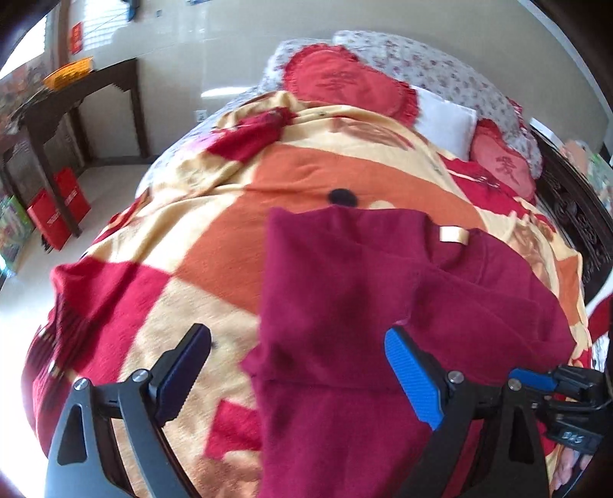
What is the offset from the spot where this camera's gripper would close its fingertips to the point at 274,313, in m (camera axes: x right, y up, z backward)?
(-0.015, -0.002, -0.034)

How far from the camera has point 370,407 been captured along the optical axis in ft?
0.480

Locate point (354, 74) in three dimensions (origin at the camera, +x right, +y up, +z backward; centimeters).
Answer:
(17.9, 57.7, -53.7)

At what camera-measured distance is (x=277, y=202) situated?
258 millimetres

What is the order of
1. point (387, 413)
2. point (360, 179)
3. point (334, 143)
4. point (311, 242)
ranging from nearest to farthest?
point (387, 413), point (311, 242), point (360, 179), point (334, 143)

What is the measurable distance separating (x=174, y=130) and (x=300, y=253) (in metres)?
1.554

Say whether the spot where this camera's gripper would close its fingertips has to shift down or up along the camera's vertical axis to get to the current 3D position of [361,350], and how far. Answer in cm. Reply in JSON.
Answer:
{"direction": "down", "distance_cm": 3.1}

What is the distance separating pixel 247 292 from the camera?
0.196 m

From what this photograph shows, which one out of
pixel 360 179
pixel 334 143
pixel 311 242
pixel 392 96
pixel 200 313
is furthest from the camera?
pixel 392 96

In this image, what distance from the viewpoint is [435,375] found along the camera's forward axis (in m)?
0.068

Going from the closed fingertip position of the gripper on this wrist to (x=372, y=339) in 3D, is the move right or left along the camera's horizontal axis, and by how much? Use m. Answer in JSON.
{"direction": "right", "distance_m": 0.059}

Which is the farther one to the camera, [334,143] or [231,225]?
[334,143]

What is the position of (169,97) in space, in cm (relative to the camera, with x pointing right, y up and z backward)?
(-77.7, 101.2, -101.8)

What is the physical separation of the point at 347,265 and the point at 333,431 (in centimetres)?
13.7

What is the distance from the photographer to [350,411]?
14.5 cm

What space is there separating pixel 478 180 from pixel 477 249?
258 mm

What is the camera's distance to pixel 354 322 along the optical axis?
6.73 inches

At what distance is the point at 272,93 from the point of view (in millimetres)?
419

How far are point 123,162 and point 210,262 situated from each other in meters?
1.833

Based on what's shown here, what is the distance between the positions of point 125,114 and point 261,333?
180.1cm

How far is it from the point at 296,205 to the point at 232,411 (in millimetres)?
214

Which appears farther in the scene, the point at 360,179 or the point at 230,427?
the point at 360,179

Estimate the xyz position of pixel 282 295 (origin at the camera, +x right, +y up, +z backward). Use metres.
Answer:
(-0.010, -0.024, -0.172)

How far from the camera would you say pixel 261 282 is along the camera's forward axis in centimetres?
20.3

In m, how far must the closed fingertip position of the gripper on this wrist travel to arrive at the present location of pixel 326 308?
0.046

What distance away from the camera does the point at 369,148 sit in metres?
0.308
